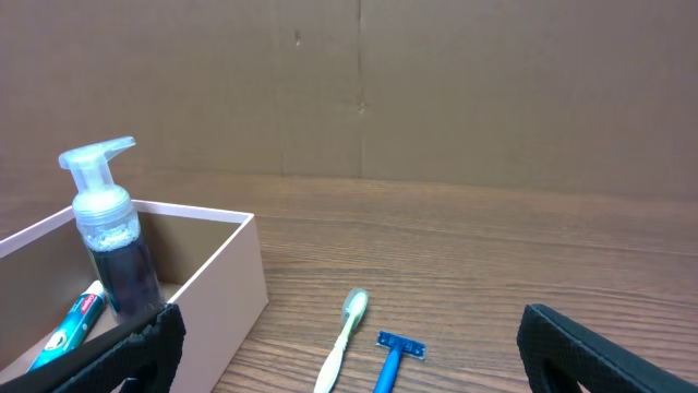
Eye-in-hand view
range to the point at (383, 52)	0.545 meters
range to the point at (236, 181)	0.648 meters
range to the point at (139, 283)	0.322 meters
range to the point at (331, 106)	0.598 meters
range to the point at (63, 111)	0.704 meters
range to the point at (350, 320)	0.316 meters
